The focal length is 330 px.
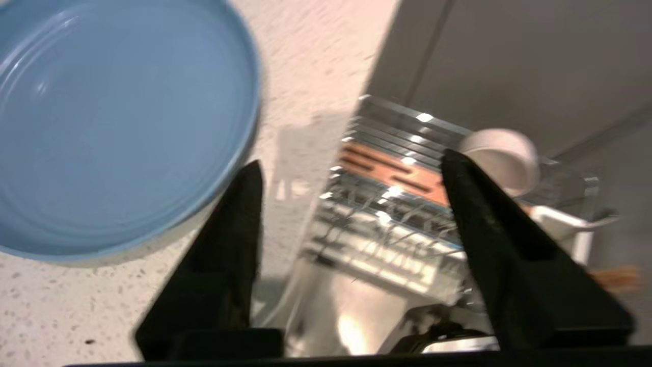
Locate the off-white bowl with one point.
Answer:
(502, 158)

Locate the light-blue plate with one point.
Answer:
(117, 122)

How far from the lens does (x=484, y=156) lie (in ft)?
1.490
